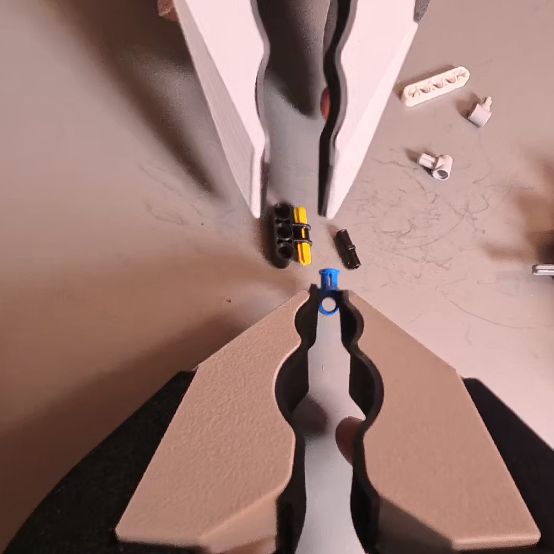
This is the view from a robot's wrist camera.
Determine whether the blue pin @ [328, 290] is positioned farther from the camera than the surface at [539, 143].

no

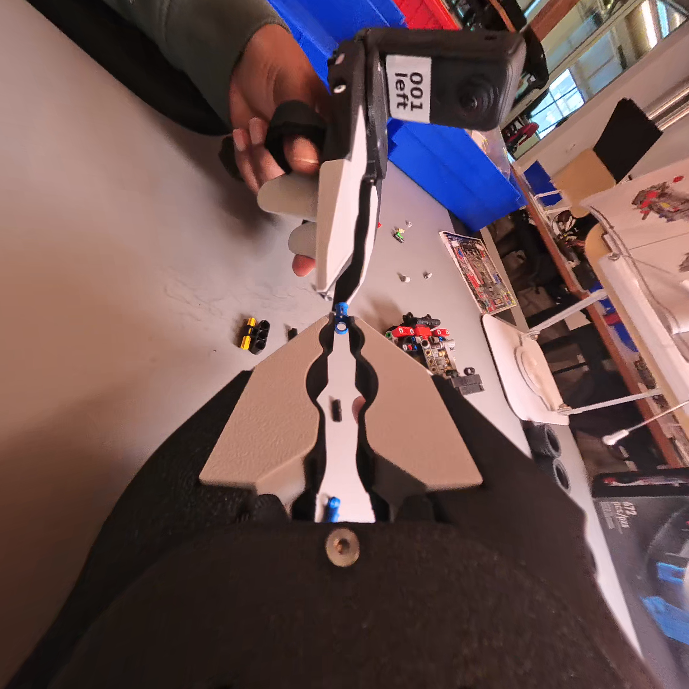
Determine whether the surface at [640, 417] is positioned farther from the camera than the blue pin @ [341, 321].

yes

